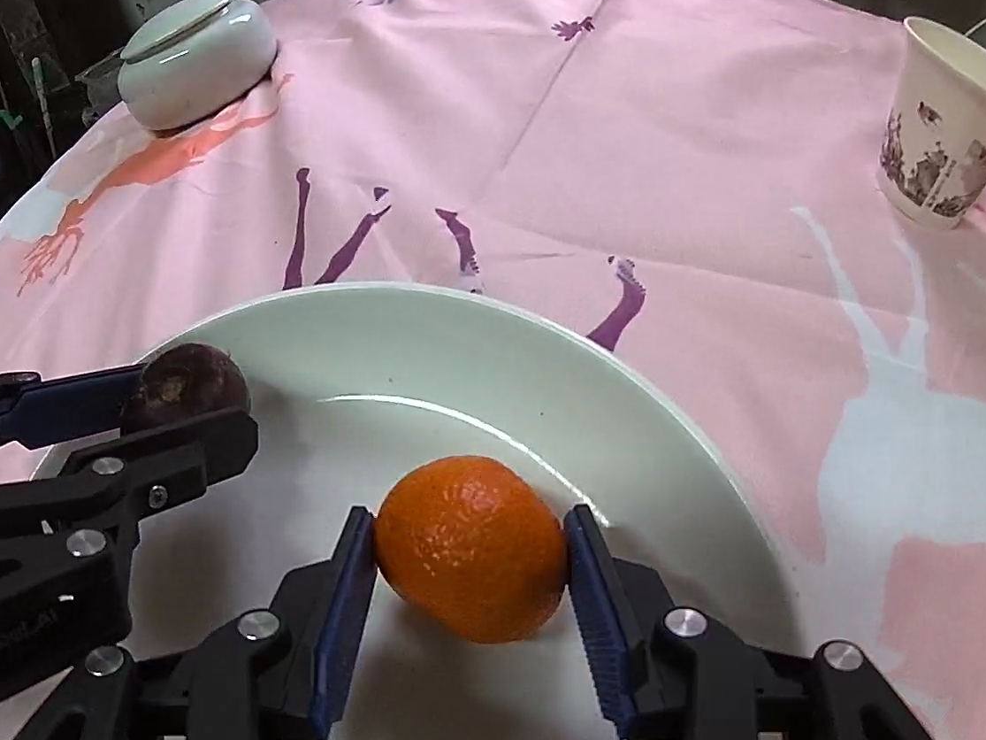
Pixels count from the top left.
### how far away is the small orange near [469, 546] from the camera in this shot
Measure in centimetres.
approximately 10.7 cm

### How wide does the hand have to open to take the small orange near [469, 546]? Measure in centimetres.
approximately 4.3 cm

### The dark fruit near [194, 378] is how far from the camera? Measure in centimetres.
approximately 13.8 cm

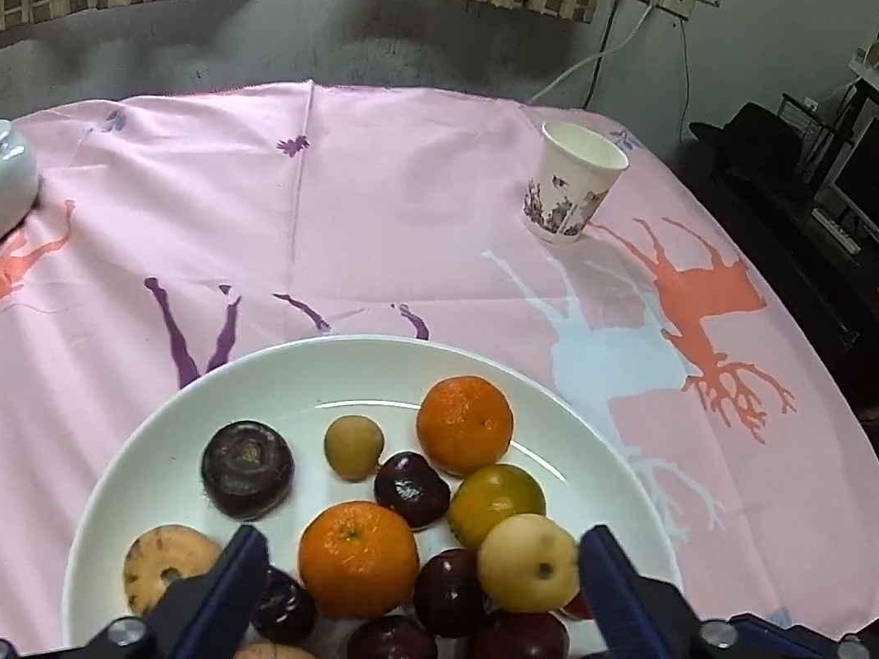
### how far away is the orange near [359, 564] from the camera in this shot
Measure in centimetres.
approximately 17.4 cm

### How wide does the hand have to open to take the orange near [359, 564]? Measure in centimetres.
approximately 4.5 cm

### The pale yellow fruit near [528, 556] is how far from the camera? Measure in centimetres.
approximately 16.4 cm

